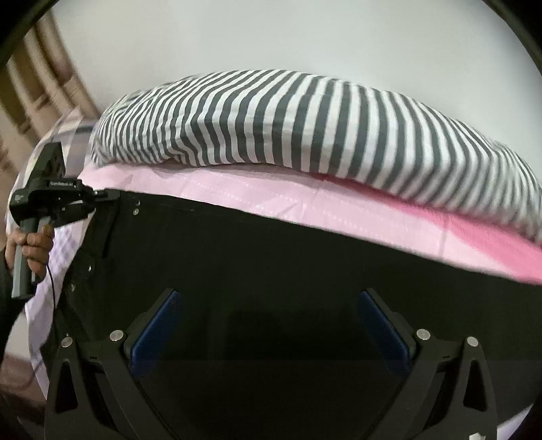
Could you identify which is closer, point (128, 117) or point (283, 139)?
point (283, 139)

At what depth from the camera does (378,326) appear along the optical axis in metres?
0.080

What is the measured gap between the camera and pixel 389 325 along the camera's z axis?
7.1cm

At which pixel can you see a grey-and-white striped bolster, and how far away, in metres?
(305, 118), 0.153 metres

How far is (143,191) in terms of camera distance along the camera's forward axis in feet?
0.810

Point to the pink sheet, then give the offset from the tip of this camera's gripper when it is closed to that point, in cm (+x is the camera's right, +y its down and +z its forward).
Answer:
(271, 200), offset (0.0, -6.6, 7.5)

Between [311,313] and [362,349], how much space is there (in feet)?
0.160

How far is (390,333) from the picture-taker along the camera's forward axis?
2.66 inches

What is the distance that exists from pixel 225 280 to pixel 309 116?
152 mm

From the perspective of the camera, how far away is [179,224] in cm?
20.4

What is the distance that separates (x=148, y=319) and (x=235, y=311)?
0.086 m

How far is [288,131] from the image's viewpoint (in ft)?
0.524

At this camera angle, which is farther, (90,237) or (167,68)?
(167,68)

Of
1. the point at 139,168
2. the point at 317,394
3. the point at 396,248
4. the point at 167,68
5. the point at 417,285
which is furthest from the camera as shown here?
the point at 167,68

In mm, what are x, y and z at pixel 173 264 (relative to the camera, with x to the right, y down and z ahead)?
(-90, 32, 180)

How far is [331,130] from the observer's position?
0.493 ft

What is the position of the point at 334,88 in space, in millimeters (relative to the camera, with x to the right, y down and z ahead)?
(65, -143, 168)

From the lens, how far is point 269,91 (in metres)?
0.168

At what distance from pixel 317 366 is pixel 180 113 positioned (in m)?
0.268
